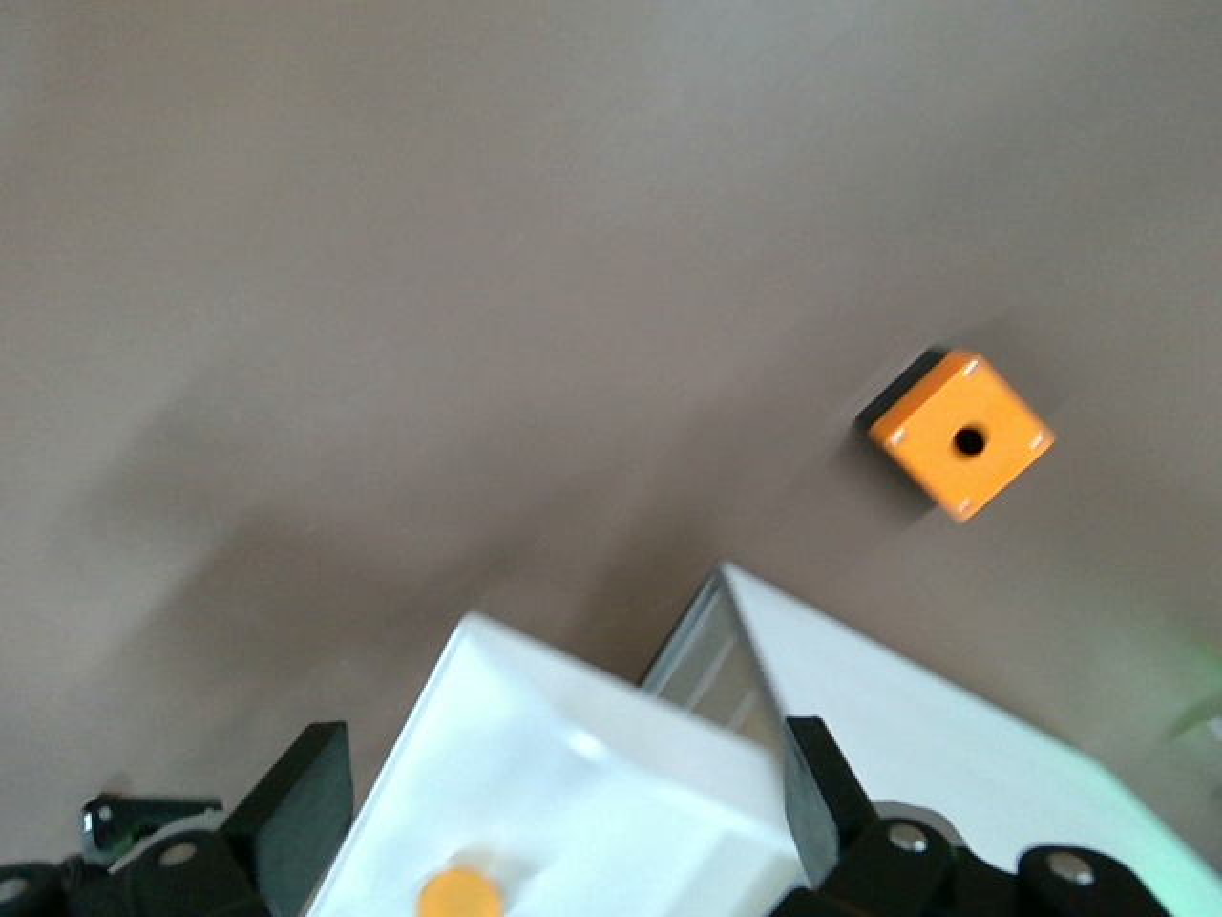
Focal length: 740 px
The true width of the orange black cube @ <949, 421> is 10 cm.
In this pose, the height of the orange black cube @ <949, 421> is 6 cm.
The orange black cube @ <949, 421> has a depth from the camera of 45 cm.
